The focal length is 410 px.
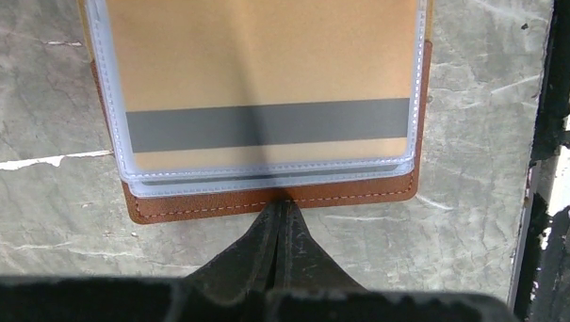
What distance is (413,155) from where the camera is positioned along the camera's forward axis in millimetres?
134

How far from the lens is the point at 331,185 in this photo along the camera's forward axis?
143 millimetres

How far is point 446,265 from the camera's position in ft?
0.551

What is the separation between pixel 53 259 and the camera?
0.156 metres

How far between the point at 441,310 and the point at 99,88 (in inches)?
4.69

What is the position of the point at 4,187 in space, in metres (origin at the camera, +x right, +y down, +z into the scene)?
(-0.097, 0.009, 0.143)

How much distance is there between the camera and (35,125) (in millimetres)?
135

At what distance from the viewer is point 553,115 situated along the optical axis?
0.143m

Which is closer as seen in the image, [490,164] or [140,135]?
[140,135]

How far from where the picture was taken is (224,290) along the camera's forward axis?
71mm

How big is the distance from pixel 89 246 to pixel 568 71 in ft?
0.603

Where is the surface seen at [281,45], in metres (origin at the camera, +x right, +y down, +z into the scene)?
(-0.001, -0.033, 0.117)

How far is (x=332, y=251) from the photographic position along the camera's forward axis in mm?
162

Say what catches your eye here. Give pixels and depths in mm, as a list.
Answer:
- gold-orange credit card [260, 48]: 117 mm
- card holder [185, 207]: 141 mm

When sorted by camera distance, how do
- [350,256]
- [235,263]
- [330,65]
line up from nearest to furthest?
[235,263]
[330,65]
[350,256]

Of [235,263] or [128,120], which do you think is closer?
[235,263]

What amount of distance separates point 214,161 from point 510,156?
109 millimetres

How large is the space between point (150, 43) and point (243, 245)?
6.2 centimetres
